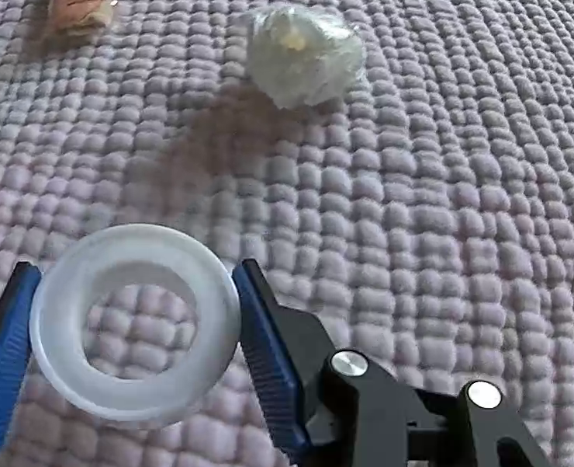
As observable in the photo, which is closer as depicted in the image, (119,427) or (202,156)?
(119,427)

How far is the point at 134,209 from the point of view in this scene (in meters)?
0.170

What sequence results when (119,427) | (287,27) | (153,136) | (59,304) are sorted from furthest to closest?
1. (153,136)
2. (287,27)
3. (119,427)
4. (59,304)

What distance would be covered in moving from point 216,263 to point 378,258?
6.8cm

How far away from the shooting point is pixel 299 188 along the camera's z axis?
0.580ft

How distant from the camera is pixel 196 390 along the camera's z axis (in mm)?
102

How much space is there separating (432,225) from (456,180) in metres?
0.024

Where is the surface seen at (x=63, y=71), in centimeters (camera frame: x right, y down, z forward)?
(-10.7, -7.8, 20.4)

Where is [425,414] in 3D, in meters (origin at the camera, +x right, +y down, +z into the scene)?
(0.026, 0.031, 0.078)

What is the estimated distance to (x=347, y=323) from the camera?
153 millimetres

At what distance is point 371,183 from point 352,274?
0.037m

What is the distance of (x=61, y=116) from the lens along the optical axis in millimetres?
190

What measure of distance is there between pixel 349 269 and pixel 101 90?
0.443 ft

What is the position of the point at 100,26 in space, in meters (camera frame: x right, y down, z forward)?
(-0.092, -0.106, 0.215)

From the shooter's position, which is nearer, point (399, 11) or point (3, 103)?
point (3, 103)

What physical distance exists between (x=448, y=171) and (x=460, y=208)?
1.7 cm

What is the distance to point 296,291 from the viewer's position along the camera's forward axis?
0.157 meters

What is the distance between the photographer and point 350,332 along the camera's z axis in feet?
0.496

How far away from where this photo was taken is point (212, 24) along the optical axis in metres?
0.222

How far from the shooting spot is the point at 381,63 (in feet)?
0.688

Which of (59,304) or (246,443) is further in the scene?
(246,443)

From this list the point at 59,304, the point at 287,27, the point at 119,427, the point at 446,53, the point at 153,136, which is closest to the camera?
the point at 59,304

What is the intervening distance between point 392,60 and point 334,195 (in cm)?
8.1
